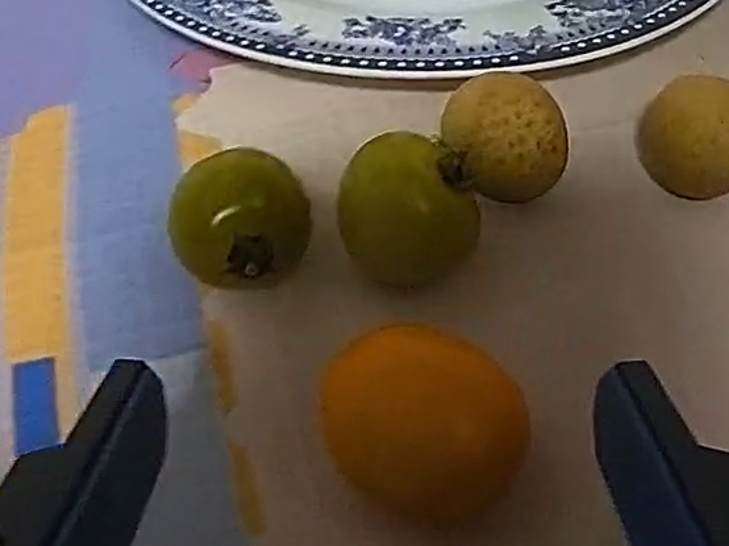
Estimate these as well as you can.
> In a swap of the yellow fruit at <705, 130> and the small orange at <421, 415>, is the yellow fruit at <705, 130>'s trip across the image toward the right or left?
A) right
B) left
B
> Bucketing x into two bins where bin 0 is the left half, which does the yellow fruit at <705, 130> fall in, column 1 or column 0?
A) column 1
B) column 0
A
> Using the usual image convention with the origin at the top-left corner, which has a greater row index: the small orange at <421, 415> or the yellow fruit at <705, 130>?
A) the yellow fruit
B) the small orange
B
